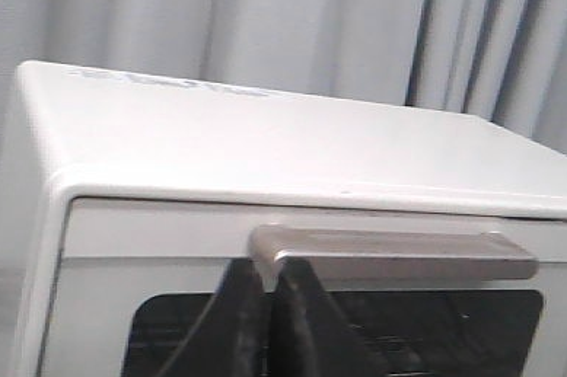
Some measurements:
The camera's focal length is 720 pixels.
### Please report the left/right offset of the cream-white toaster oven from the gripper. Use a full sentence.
In the left-right direction, the cream-white toaster oven is displaced from the claw by 0.106 m right.

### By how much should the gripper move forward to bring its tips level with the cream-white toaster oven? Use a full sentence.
The along-axis distance from the fingertips to the cream-white toaster oven works out to 0.174 m.

